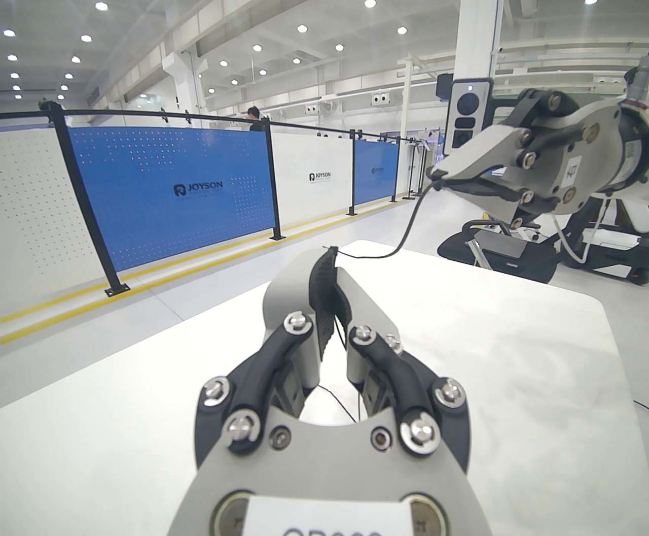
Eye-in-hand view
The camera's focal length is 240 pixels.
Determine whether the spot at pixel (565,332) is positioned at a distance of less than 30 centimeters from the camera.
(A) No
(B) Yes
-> A
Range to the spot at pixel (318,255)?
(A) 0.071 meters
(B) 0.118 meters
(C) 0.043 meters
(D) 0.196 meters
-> B
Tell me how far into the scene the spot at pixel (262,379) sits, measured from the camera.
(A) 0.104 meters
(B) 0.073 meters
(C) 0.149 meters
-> B
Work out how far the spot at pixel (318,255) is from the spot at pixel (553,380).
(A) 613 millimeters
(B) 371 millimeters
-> B
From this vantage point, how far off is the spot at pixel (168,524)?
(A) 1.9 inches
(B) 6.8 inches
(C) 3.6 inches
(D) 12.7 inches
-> B
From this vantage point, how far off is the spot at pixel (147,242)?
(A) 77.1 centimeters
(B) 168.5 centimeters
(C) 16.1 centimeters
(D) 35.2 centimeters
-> B
